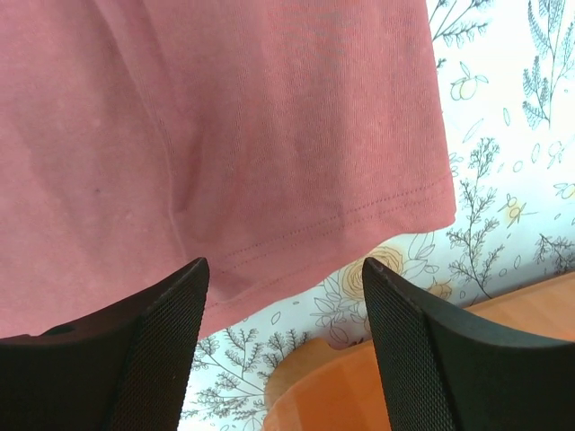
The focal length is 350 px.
Q: Work out how far the stitched hem at (x=296, y=224) is from the camera's viewpoint.
A: about 17.5 centimeters
Q: How far would I have to move to get from the spot at pixel (x=472, y=79) to the stitched hem at (x=296, y=224) in a straight line?
A: about 10.5 centimeters
Q: Which is nearest the camera out of the spot at pixel (x=232, y=22) and the spot at pixel (x=472, y=79)?
A: the spot at pixel (x=232, y=22)
